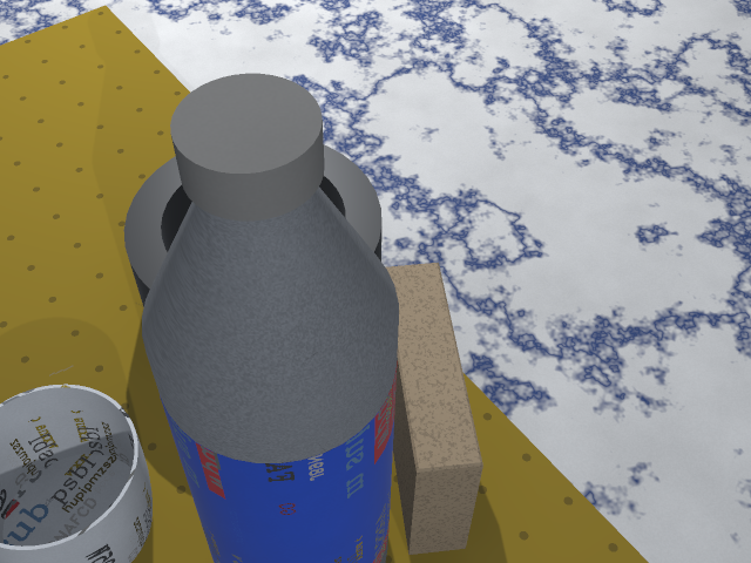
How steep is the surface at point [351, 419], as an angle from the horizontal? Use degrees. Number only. 90
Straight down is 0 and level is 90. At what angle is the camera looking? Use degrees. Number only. 39
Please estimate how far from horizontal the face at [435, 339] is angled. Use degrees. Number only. 0
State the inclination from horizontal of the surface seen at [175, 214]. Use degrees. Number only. 90
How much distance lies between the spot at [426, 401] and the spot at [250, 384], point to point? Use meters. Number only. 0.107
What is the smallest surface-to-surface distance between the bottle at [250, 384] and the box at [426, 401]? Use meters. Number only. 0.007
